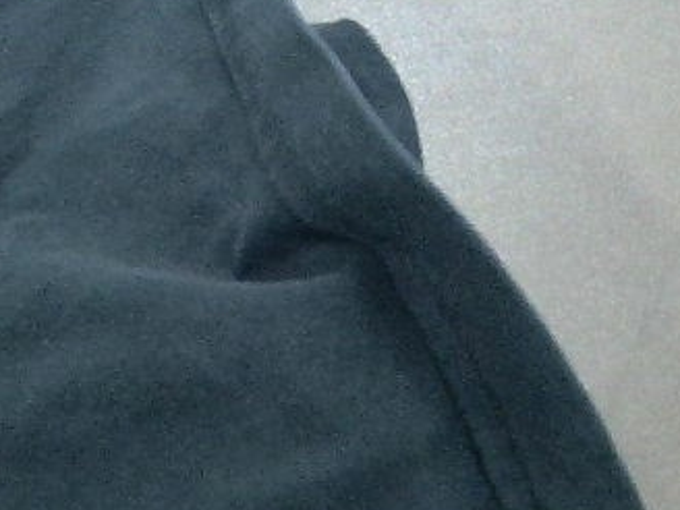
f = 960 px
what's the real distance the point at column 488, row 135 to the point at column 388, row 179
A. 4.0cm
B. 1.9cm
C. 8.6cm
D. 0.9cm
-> A
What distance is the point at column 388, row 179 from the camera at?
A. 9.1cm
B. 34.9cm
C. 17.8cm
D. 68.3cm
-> C
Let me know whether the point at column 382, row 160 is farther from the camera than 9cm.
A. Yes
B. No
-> A
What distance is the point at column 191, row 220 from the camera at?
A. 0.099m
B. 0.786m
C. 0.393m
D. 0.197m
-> D
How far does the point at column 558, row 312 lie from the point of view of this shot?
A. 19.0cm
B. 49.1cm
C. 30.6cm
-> A
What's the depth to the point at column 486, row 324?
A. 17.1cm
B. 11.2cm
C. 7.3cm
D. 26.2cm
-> A
